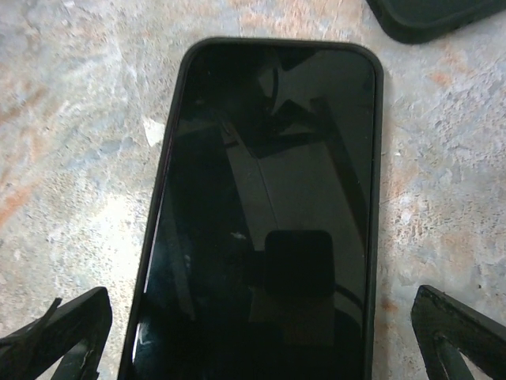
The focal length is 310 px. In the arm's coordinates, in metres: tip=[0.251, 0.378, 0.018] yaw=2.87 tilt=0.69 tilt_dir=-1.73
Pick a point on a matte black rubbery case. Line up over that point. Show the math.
Matte black rubbery case: pixel (433, 17)
Going straight down, the gripper lands at: (262, 303)
Offset right in the image ~ 0.065 m
Offset up in the image ~ 0.101 m
Image right, in the arm's axes = (cos(yaw), sin(yaw)) = (cos(2.87), sin(2.87)) = (-0.963, 0.268)
Image up, in the arm's axes = (-sin(yaw), cos(yaw)) = (-0.268, -0.963)
Move = offset right * image right + offset up * image up = 0.065 * (-0.963, 0.268) + 0.101 * (-0.268, -0.963) = (-0.090, -0.080) m
New position = tip + move = (0.251, 0.378) + (-0.090, -0.080) = (0.161, 0.298) m
Length of the move = sqrt((-0.090)**2 + (-0.080)**2) = 0.120 m
Lined up to begin with (within 0.02 m)? 0.120 >= 0.02, so no
